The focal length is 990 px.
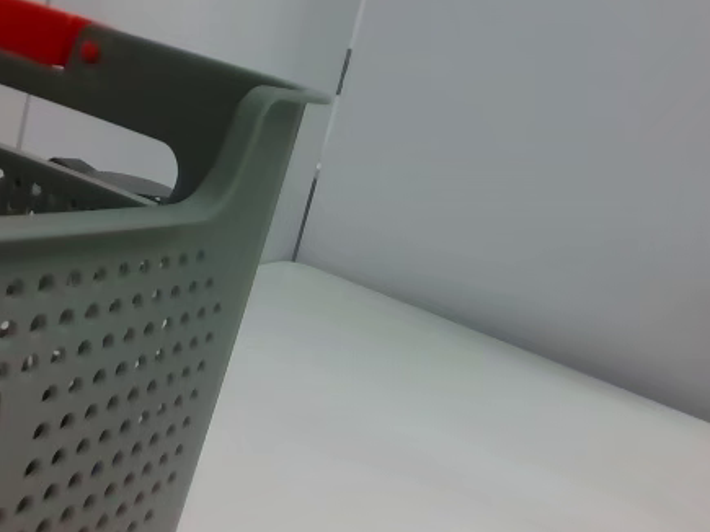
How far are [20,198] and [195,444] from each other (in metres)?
0.147

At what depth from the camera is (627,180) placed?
2.772 ft

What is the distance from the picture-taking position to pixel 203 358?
327mm

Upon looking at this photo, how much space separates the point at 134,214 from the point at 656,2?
0.677 metres

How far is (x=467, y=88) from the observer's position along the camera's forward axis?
881 mm

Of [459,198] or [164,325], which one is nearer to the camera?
[164,325]

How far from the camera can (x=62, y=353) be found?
0.819ft

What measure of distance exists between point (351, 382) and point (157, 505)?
33.8 centimetres

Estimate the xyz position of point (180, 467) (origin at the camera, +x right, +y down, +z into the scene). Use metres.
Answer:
(-0.060, 0.069, 0.342)

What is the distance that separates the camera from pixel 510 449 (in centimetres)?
63.0

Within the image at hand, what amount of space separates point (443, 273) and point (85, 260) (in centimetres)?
68.1

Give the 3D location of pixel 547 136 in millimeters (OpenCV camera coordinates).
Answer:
(166, -112, 863)

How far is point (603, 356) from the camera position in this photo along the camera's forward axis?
868 millimetres

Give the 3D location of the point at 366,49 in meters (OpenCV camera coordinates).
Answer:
(0.011, -0.199, 0.908)

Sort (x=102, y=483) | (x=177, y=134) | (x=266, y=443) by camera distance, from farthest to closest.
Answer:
(x=266, y=443) → (x=177, y=134) → (x=102, y=483)

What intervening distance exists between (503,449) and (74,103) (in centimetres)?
35.3

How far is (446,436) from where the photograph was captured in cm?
62.2

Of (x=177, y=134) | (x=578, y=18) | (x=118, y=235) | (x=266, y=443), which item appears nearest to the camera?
(x=118, y=235)

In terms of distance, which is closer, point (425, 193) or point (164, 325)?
point (164, 325)

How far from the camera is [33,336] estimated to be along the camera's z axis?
235 mm

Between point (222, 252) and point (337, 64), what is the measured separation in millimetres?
616

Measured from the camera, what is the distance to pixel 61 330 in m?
0.245

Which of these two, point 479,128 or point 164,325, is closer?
point 164,325
